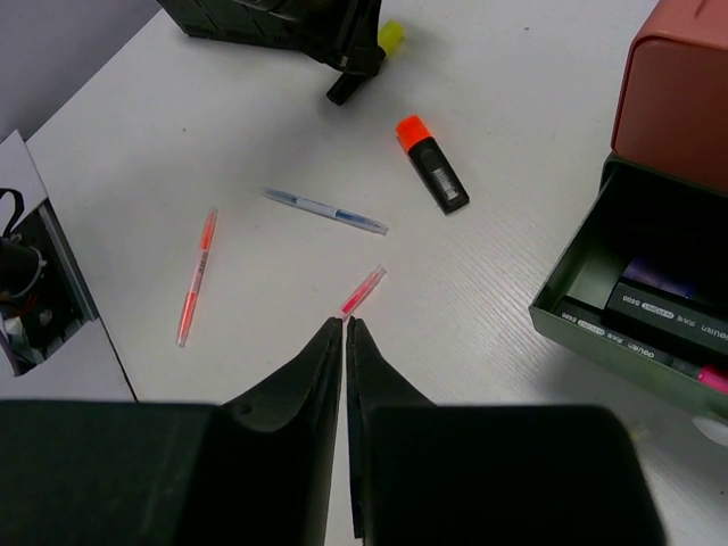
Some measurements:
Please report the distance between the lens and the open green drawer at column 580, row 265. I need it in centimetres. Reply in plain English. In camera coordinates, the open green drawer at column 580, row 265 has a depth of 25.5 cm.
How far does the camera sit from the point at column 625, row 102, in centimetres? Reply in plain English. Relative to the camera, the point at column 625, row 102 sits at a depth of 17.3 cm.
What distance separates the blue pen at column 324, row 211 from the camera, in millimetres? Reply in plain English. The camera is separated from the blue pen at column 324, row 211 by 434 mm.
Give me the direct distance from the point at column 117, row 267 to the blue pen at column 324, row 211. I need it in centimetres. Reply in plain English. The real-world distance between the point at column 117, row 267 and the blue pen at column 324, row 211 is approximately 27.0 cm.
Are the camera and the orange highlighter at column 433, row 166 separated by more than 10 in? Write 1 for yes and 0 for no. 1
